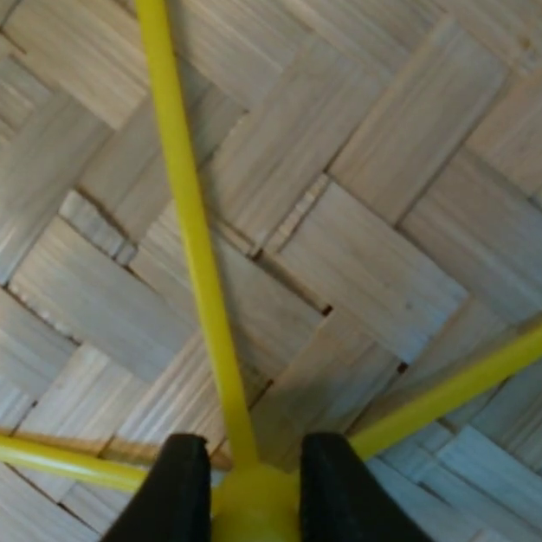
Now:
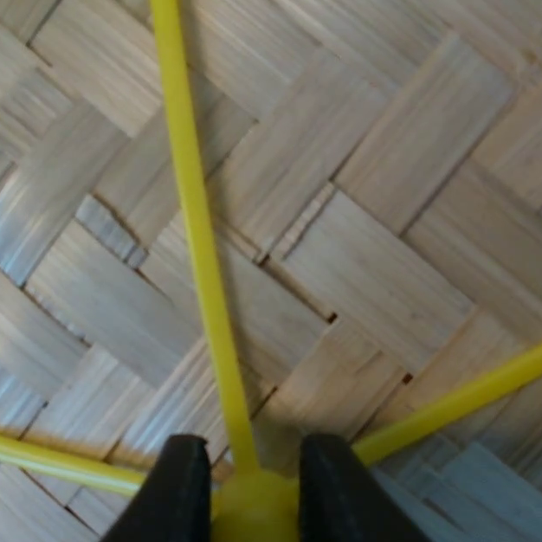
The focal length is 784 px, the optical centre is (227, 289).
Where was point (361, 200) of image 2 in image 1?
moved
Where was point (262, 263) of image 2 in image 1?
moved
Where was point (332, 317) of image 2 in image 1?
moved
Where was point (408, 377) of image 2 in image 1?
moved
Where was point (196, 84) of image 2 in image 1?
moved
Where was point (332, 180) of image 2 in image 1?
moved
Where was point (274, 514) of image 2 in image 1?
moved
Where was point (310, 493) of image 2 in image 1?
on the gripper
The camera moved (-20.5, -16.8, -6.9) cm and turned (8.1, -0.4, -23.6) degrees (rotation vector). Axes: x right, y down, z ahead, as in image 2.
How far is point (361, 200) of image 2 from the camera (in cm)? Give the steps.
Match in image 1: it moved, so can't triangulate
Estimated depth ≈ 10.7 cm
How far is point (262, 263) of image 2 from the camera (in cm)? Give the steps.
Match in image 1: it moved, so can't triangulate
Estimated depth ≈ 11.0 cm
